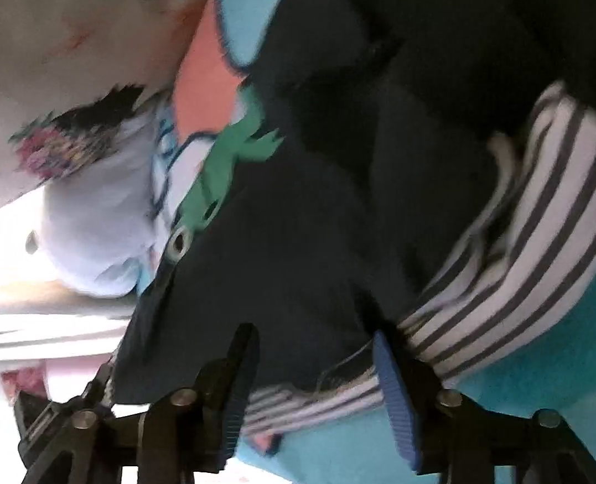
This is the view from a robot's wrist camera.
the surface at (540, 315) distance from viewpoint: 6.2 cm.
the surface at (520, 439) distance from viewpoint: 5.8 cm.
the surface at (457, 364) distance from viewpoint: 9.0 cm.
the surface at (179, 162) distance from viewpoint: 31.5 cm.
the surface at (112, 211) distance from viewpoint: 40.4 cm.
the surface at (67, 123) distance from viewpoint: 24.9 cm.
